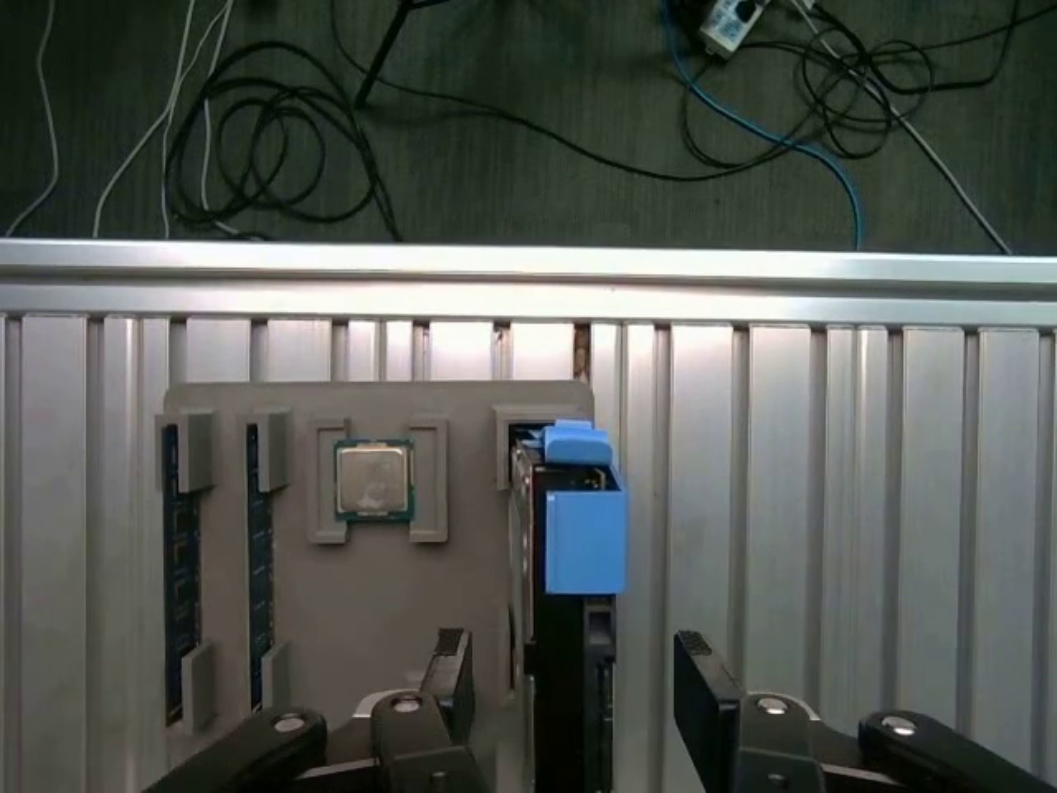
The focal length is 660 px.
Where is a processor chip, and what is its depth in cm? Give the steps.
Location: (375, 488)
Edges: (374, 441), (374, 519)
Apparent span = 519 - 441 = 78 px
Physical span ≈ 3.6 cm
Depth = focal length · physical span / apparent span = 660 · 3.6 / 78 = 30.5 cm
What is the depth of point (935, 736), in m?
0.100
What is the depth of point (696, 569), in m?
0.328
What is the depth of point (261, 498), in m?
0.299
